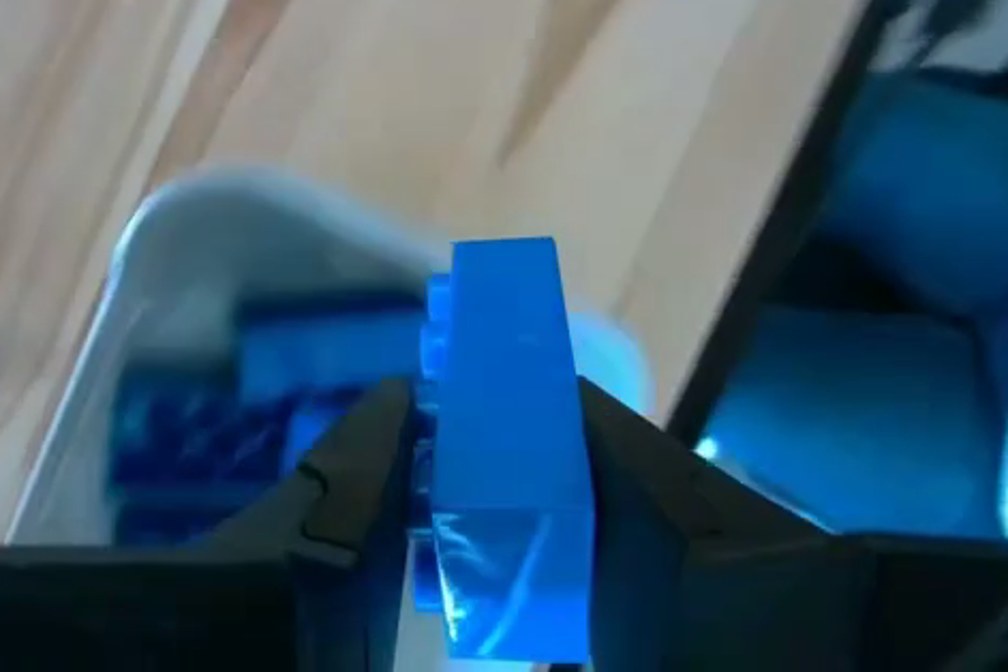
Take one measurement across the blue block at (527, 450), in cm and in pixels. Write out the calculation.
True span ≈ 1.9 cm
Opposite edges: (435, 455), (585, 448)
Apparent span = sqrt((585 - 435)^2 + (455 - 448)^2) = 150 px
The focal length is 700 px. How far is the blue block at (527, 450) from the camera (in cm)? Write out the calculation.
Distance = focal length * true span / apparent span = 700 * 1.9 / 150 = 8.9 cm
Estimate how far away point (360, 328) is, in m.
0.209
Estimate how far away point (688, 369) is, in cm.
31.2
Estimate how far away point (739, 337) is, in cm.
31.0
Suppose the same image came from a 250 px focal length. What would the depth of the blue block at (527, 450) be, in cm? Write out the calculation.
Distance = focal length * true span / apparent span = 250 * 1.9 / 150 = 3.2 cm
